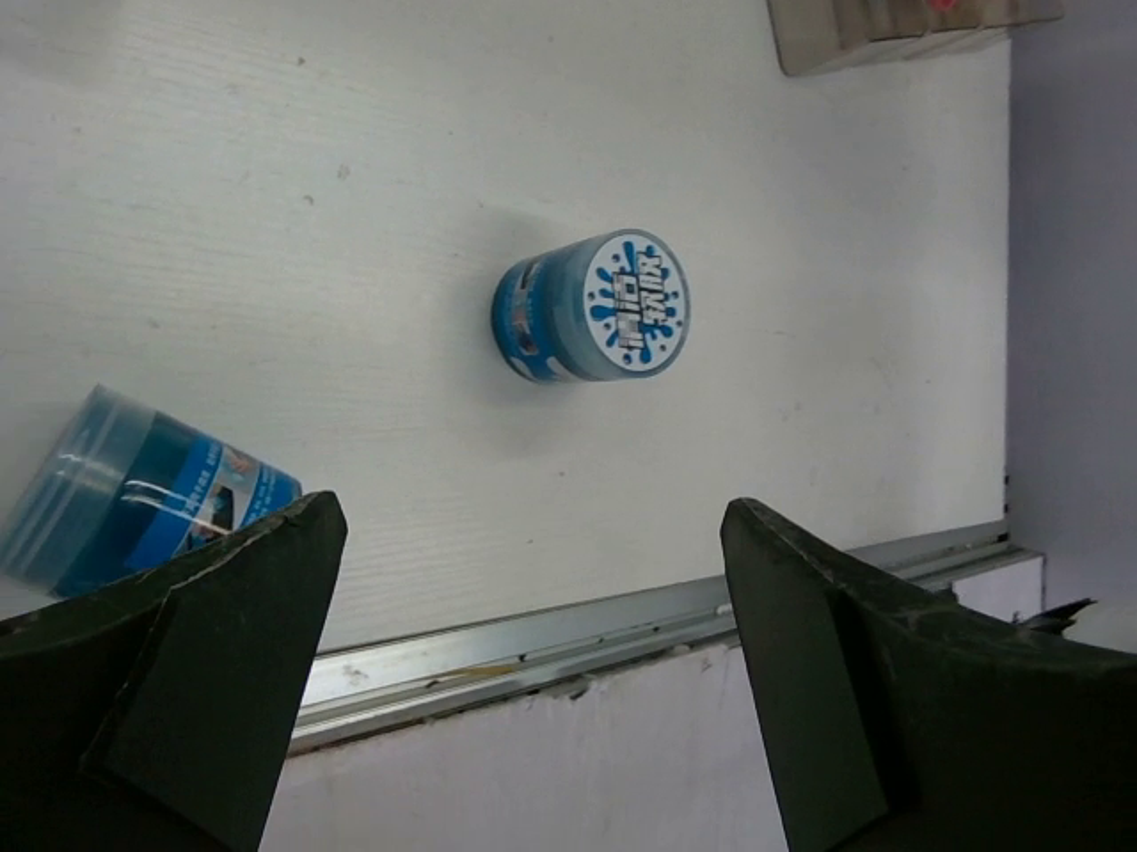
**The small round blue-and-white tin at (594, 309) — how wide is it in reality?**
6.0 centimeters

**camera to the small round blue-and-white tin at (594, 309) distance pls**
28.5 centimeters

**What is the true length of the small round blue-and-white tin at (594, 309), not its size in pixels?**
9.0 centimeters

